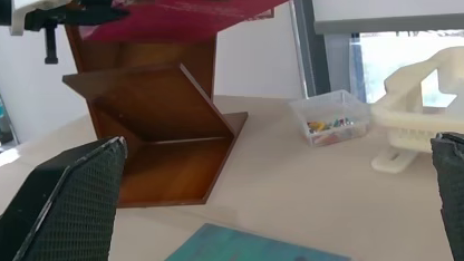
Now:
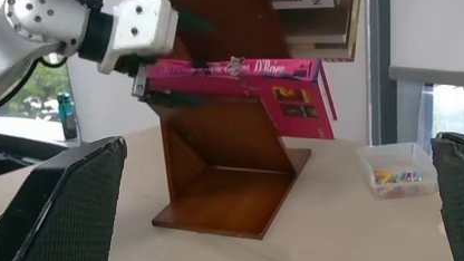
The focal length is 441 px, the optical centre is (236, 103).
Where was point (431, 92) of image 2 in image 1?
[358, 42]
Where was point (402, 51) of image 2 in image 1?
[325, 6]
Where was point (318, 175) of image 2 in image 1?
[255, 134]
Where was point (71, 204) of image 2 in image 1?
on the gripper
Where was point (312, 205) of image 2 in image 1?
[252, 163]
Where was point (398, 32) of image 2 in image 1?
out of view
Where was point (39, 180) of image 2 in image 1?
on the gripper
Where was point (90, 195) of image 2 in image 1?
on the gripper
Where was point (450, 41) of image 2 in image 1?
out of view
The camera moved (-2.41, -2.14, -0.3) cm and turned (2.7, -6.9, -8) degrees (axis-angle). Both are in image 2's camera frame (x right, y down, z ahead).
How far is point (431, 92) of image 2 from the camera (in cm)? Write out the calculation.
In image 1: (358, 42)
Lens distortion: small
Without the rotation = (358, 42) rotated by (-2.7, 6.9, 8) degrees = (423, 83)
Parallax in y = 83 - 92 = -9 px, too small to triangulate
Estimated depth: about 97.0 cm
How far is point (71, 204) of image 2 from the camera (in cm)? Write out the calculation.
In image 1: it moves with the camera, so can't triangulate
Estimated depth: about 7.3 cm
